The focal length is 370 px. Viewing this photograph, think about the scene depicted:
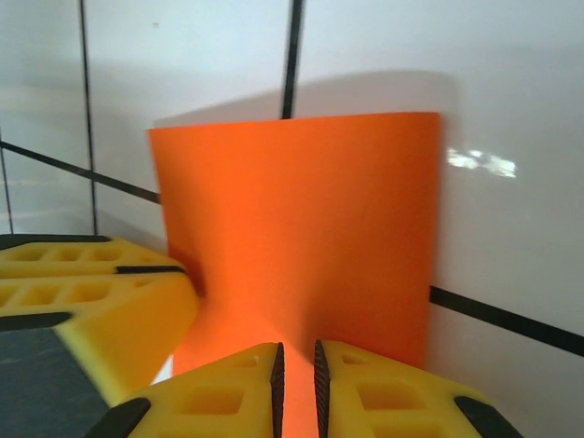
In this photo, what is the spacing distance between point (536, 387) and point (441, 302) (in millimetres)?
24

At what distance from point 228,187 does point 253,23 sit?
0.146ft

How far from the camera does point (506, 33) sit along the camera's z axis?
6.6 centimetres

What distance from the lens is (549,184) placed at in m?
0.066

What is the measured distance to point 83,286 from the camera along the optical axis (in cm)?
10.6

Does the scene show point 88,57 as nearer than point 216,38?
No

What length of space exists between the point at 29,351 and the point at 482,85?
0.116 m

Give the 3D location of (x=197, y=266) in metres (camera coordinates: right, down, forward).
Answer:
(-0.032, 0.016, 0.125)

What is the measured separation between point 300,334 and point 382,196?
0.047 metres

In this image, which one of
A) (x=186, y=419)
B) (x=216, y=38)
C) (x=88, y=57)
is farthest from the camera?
(x=88, y=57)

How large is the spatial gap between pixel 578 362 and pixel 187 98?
118 mm

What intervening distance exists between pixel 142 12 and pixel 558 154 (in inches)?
4.90

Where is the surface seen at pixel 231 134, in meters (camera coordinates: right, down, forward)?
(-0.017, -0.024, 0.104)

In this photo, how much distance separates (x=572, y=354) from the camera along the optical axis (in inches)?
2.71

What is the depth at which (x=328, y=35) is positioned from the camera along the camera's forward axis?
0.085 meters

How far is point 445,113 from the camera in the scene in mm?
74

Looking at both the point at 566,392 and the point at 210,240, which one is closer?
the point at 566,392

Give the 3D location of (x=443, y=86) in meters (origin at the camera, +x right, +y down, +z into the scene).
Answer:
(0.030, -0.026, 0.073)

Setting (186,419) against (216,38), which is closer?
(186,419)

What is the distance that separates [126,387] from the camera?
0.324 ft

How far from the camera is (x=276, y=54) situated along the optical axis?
0.309ft

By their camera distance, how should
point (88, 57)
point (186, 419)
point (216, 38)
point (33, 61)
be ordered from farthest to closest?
point (33, 61) → point (88, 57) → point (216, 38) → point (186, 419)

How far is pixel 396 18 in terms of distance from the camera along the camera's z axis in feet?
0.250
